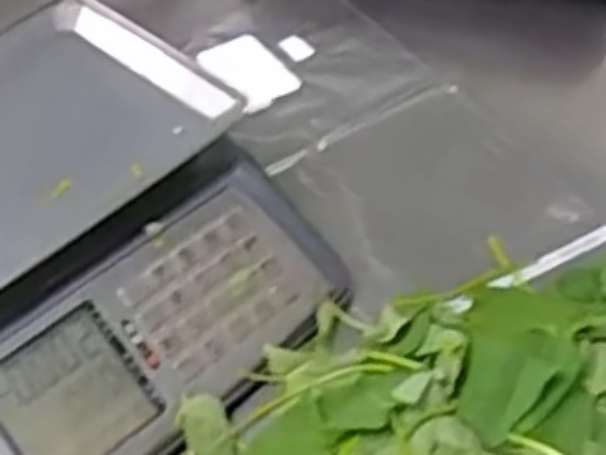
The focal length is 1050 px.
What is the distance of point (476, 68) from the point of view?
1022mm

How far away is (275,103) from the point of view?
3.059 feet

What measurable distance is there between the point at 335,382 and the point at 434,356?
0.067 meters

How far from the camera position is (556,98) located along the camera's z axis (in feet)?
3.298

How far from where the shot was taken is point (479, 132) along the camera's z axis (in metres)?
0.872

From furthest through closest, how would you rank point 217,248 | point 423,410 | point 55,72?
point 55,72 > point 217,248 > point 423,410

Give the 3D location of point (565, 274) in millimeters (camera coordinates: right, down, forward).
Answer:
(181, 32, 745)

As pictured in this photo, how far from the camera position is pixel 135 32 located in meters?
0.784

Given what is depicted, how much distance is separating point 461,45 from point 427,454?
1.665 ft

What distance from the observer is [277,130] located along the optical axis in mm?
912

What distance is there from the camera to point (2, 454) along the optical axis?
24.74 inches

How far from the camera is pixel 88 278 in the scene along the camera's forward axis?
0.673 meters

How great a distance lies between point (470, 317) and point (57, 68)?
0.368 meters

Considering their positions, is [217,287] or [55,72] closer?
[217,287]

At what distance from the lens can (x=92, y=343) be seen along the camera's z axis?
2.182 ft

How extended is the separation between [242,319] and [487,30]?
1.487ft

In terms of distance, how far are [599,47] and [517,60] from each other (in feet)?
0.246

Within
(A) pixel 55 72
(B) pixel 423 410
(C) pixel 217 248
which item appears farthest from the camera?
(A) pixel 55 72

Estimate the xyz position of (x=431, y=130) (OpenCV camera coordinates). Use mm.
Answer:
(103, -79, 856)

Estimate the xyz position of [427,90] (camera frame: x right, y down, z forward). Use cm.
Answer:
(10.6, -11.8, 90.6)

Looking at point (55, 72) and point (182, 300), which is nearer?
point (182, 300)

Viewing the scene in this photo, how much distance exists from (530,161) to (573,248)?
0.362 ft
